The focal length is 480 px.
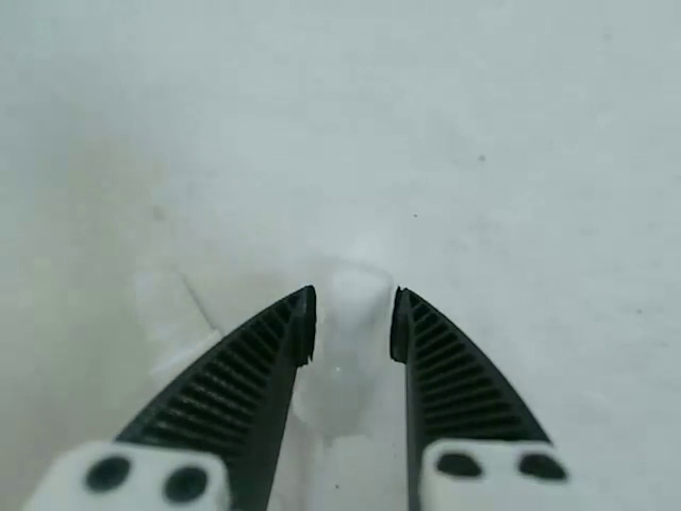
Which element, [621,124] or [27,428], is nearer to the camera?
[621,124]

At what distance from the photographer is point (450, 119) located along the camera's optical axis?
11.8 centimetres

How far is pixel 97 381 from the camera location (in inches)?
5.90

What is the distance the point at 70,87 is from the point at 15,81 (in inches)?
0.62

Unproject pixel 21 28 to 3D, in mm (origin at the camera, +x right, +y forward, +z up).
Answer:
(-81, 124, 57)

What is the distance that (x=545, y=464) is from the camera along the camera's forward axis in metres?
0.08

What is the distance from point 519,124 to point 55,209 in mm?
126

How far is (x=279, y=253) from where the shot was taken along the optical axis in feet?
0.43

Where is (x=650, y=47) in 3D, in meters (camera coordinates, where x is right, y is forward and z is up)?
(0.072, 0.110, 0.046)

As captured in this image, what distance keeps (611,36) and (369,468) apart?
0.437 ft

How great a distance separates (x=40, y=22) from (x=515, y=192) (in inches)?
5.03

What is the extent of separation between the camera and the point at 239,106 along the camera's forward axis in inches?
4.85

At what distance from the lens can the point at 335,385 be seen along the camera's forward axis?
142 millimetres

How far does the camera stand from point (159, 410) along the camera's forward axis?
0.09 m

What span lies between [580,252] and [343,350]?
0.07 m

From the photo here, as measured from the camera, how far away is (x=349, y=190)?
4.94 inches

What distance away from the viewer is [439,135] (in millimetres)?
119

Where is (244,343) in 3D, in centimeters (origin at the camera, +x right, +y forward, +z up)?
(-2.0, 10.9, -2.1)

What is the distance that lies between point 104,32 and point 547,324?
137 mm
